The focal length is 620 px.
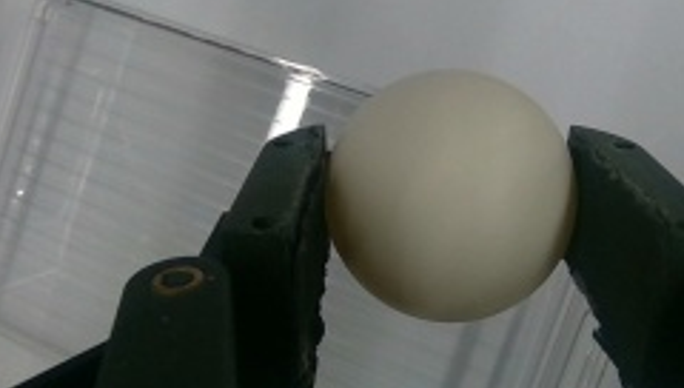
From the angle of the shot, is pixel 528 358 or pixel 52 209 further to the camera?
pixel 52 209

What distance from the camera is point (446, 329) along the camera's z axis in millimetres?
246

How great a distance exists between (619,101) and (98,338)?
0.245 meters

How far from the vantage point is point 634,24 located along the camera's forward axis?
217 millimetres

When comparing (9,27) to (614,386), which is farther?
(9,27)

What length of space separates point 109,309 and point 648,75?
247 millimetres

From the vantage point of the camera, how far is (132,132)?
10.97 inches

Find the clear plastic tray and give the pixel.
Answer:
(75, 166)

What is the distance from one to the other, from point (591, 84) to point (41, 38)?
0.242 m

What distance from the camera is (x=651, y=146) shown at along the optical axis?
0.720ft

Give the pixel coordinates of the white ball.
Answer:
(451, 192)

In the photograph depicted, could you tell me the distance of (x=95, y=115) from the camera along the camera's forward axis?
28.3cm

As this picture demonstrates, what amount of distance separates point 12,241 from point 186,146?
0.100 meters

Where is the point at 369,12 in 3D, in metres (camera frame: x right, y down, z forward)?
(0.011, -0.073, 0.246)

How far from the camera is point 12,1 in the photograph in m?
0.295

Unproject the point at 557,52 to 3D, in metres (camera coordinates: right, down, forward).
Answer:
(0.082, -0.054, 0.226)

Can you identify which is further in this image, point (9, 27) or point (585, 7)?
point (9, 27)

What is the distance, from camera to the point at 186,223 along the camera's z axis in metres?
0.275

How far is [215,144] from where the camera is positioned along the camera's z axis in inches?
10.55
